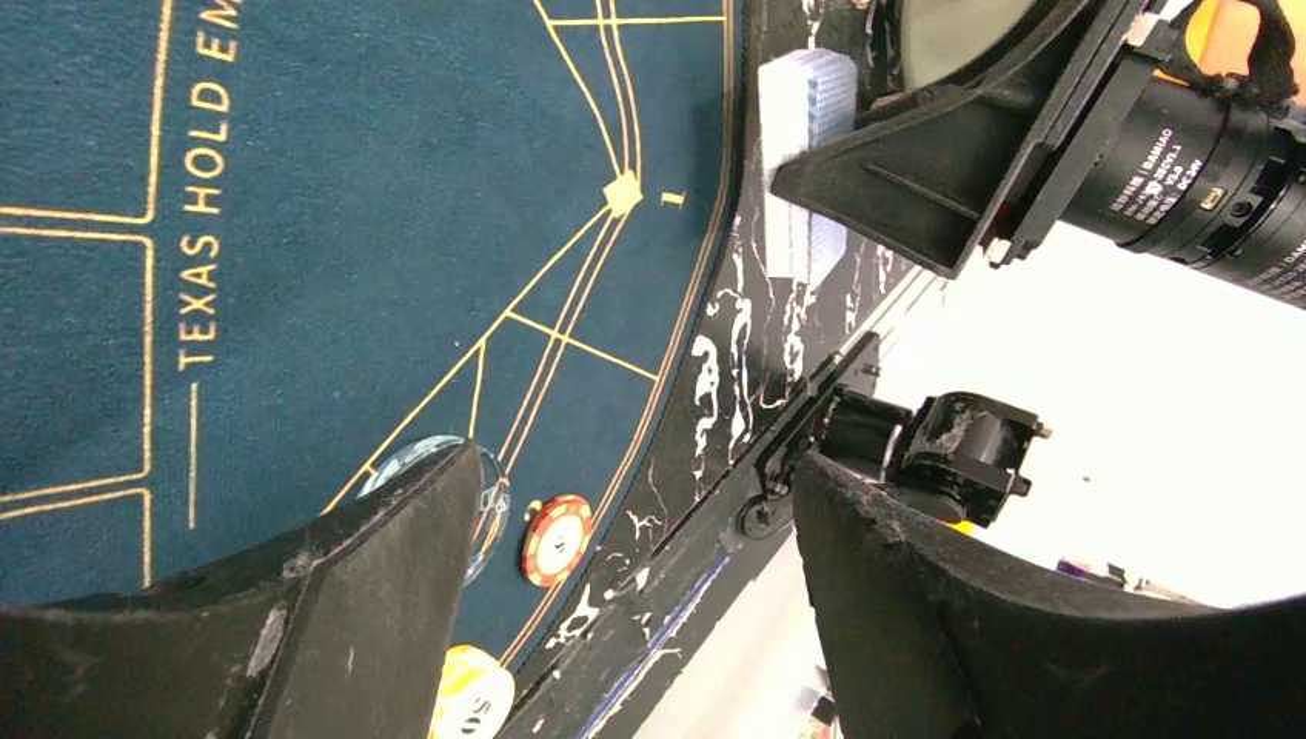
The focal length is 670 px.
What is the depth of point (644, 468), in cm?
35.5
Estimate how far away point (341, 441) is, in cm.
20.4
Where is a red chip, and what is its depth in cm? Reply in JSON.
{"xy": [559, 531], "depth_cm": 29.4}
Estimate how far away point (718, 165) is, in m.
0.32
